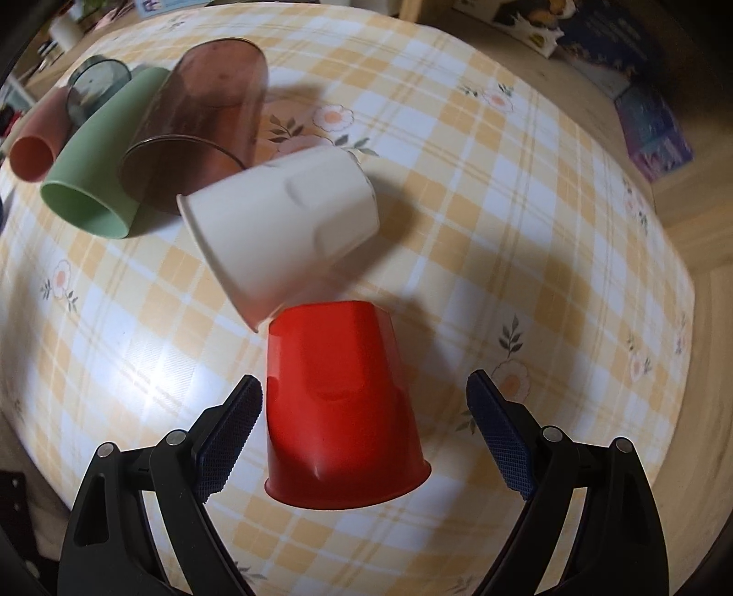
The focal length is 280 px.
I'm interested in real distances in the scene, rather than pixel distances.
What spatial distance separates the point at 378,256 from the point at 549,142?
0.646 feet

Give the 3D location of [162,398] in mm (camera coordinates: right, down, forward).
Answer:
(-113, 53, 125)

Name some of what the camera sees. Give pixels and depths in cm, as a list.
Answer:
- white cup (284,225): 8.9 cm
- red cup (339,412): 8.1 cm

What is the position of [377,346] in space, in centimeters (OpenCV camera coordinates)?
(0.5, 1.4, 9.5)

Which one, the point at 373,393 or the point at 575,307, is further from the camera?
the point at 575,307

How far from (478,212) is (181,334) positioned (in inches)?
7.29

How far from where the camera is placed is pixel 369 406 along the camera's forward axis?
0.08 m

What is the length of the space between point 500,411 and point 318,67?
250 mm

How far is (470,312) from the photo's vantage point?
0.15 meters

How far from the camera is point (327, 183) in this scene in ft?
0.31

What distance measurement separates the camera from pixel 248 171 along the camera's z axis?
0.09 meters

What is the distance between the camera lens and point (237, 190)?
8.4 centimetres

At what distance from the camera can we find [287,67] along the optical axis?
160 mm

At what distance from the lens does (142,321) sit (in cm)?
12.9

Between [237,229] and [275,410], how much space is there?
60mm

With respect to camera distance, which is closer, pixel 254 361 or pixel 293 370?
pixel 293 370

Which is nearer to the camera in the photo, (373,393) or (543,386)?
(373,393)

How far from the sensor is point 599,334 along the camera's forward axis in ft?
0.52
